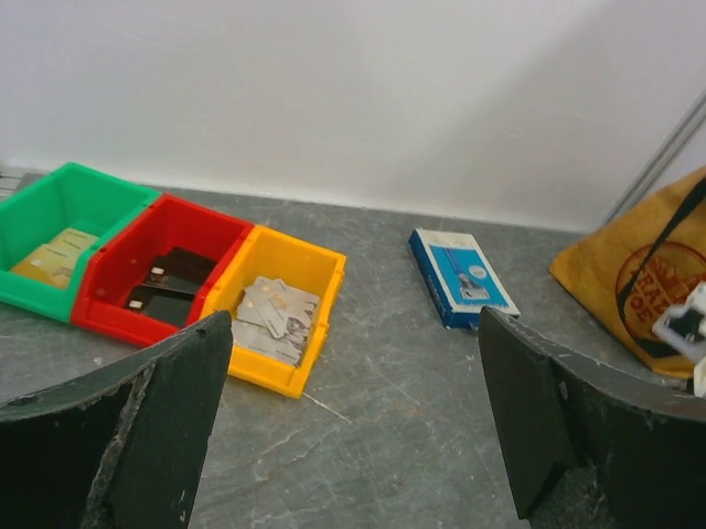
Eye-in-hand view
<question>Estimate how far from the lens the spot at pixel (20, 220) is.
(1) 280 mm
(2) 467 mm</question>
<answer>2</answer>
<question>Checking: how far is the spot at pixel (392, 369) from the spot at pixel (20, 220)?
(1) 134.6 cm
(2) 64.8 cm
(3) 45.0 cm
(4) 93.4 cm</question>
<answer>3</answer>
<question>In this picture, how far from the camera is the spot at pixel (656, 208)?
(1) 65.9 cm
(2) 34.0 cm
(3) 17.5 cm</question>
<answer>1</answer>
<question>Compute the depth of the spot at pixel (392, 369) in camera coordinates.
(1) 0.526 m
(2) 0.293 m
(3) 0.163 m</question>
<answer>1</answer>
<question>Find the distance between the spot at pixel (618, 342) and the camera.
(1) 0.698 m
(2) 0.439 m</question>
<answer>1</answer>
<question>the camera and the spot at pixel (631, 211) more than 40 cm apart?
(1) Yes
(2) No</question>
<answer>1</answer>
